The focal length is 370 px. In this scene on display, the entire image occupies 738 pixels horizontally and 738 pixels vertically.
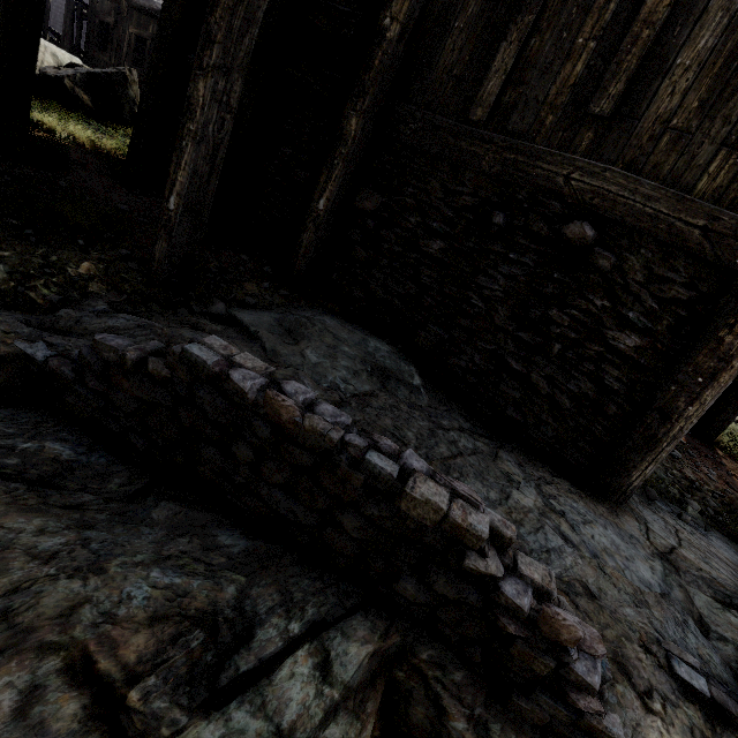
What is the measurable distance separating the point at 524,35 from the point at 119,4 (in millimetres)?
16767

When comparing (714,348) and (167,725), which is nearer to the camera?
(167,725)

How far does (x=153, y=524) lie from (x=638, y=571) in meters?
3.87

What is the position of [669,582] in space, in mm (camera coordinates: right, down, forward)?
(2685, 1912, 3299)

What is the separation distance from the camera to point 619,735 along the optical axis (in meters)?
1.81

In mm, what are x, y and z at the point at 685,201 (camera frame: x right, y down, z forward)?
(2999, -1590, 3496)

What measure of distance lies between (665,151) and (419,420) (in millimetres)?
3533

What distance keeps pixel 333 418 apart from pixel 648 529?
3.89 meters

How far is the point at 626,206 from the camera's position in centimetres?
373

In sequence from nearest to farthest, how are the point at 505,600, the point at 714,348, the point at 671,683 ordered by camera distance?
the point at 505,600, the point at 671,683, the point at 714,348

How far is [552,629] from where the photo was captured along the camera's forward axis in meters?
1.73

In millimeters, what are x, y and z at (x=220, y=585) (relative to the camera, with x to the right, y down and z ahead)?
(-734, 1072, 1829)

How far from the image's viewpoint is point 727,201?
3.39m

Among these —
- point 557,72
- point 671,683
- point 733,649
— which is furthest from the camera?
point 557,72

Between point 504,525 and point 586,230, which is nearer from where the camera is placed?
point 504,525

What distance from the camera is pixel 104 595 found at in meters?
1.53

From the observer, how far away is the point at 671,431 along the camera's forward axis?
371 centimetres

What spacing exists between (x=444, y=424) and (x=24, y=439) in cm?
345

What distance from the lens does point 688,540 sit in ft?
13.4

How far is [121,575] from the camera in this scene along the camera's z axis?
162 centimetres

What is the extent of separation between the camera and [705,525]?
458cm

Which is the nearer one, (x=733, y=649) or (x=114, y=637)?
(x=114, y=637)

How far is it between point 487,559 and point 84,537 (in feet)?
6.23
